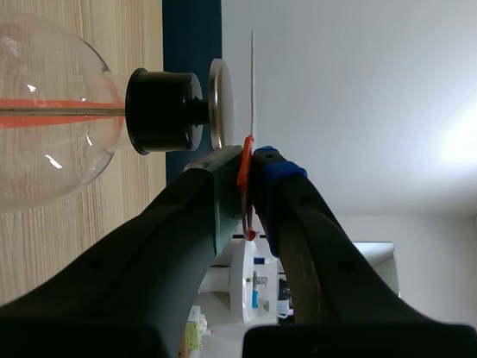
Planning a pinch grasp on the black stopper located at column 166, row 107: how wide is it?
0.034m
